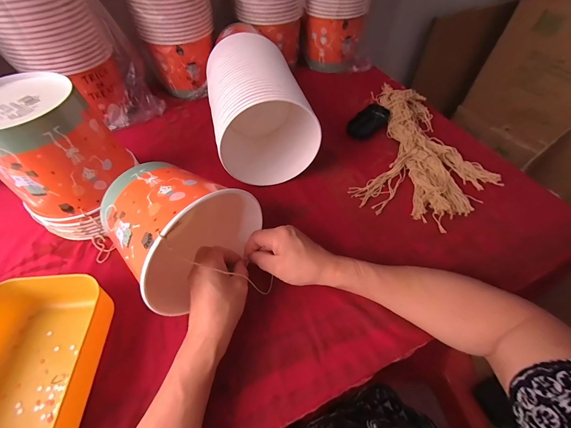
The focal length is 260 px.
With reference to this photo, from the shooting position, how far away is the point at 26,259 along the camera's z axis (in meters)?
0.394

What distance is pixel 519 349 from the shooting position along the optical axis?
24.8cm

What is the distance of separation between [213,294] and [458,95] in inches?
52.66

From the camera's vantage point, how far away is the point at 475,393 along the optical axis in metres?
0.567

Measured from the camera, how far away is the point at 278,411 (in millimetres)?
288

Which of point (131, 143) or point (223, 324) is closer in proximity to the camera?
point (223, 324)

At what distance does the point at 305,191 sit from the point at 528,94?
102.1 cm

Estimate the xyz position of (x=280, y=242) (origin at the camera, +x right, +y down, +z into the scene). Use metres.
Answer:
(-0.006, 0.035, 0.323)

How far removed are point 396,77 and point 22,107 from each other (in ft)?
4.294

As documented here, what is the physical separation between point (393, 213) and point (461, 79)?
99.8 centimetres

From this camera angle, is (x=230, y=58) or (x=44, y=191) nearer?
(x=44, y=191)

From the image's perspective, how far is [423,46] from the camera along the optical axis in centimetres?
102.7

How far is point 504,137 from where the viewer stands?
3.724 ft

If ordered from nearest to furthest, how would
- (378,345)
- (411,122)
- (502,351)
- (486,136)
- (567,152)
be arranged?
(502,351), (378,345), (411,122), (567,152), (486,136)

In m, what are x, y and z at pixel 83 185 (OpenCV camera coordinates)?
(-0.273, -0.039, 0.352)

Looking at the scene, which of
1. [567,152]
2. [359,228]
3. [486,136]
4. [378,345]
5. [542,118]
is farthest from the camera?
[486,136]

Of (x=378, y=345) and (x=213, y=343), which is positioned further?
(x=378, y=345)

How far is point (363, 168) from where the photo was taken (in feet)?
1.649

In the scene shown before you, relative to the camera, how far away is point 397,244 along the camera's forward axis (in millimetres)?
399

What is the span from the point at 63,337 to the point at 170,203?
24.3cm

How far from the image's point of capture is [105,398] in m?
0.289

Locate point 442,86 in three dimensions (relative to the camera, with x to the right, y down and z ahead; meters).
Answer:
(0.680, -0.551, 1.127)

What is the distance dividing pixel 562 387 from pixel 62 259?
0.592 m
